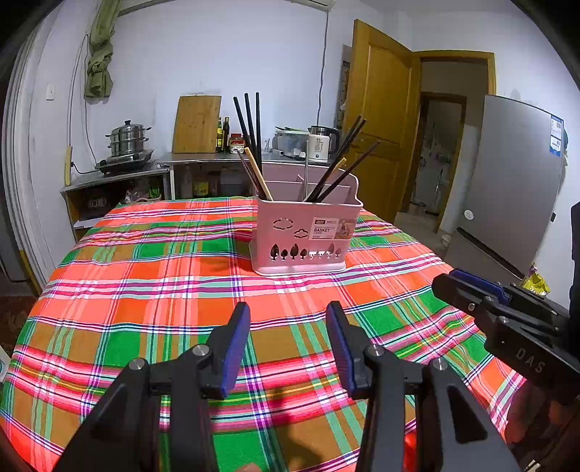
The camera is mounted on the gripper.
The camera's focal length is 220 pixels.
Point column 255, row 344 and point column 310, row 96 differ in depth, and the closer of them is point column 255, row 344.
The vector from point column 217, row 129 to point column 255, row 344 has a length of 5.1 ft.
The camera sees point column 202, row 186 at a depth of 4.8 ft.
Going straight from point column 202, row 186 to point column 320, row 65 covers 4.5 ft.
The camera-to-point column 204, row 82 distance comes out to 3.9 ft.
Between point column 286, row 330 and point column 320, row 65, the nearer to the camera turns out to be point column 286, row 330.
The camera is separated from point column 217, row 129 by 4.5 ft.
